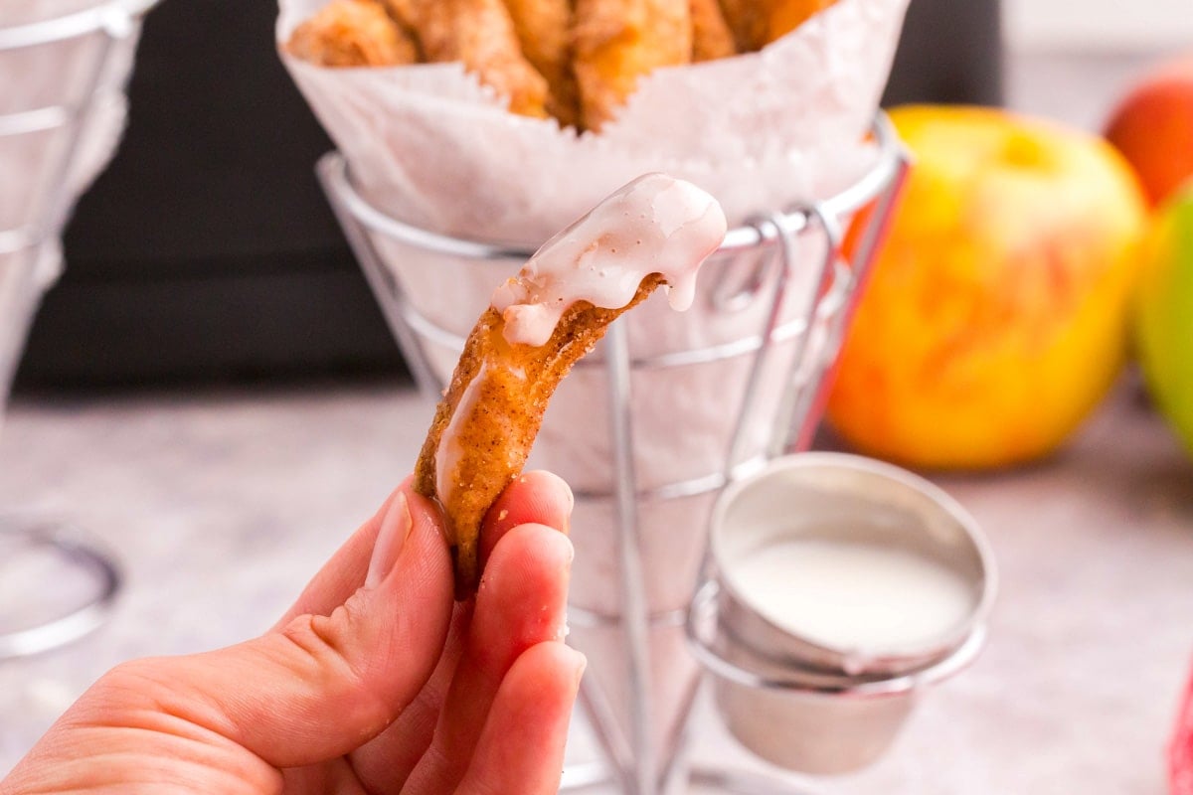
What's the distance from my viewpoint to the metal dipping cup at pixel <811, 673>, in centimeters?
Somewhere near 33.8 centimeters.
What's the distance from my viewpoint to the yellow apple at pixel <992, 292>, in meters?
0.491 meters, roughly.
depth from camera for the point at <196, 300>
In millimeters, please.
Depth: 559 millimeters.
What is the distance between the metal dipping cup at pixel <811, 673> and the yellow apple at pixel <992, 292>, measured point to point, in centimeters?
roughly 17.8 centimeters
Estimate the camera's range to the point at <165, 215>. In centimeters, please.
Around 54.6 centimeters.
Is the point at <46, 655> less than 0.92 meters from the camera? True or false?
True.
